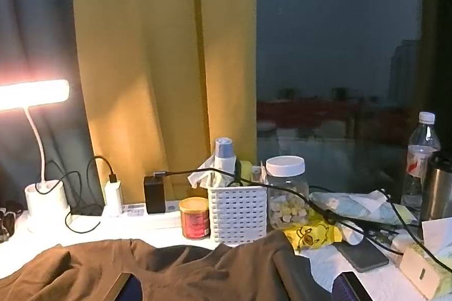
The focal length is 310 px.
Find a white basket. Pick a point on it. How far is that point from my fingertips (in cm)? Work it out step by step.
Where the fingertips would meet: at (239, 277), depth: about 12.9 cm
White basket: at (238, 211), depth: about 50.7 cm
Forward = object depth - fingertip depth = 50.7 - 12.9 = 37.8 cm
Right of the fingertips: about 0.3 cm
Down from the fingertips: about -0.4 cm
Straight-line distance = sqrt(forward^2 + right^2 + down^2) = sqrt(37.8^2 + 0.3^2 + (-0.4)^2) = 37.8 cm
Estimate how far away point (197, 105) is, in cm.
57.7
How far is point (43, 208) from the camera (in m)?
0.577
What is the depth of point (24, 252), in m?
0.483
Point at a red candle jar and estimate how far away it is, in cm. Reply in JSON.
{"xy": [196, 218], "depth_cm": 54.5}
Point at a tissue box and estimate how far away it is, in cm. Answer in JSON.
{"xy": [448, 256], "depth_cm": 37.9}
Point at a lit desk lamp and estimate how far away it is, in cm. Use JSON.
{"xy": [27, 99], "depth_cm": 40.7}
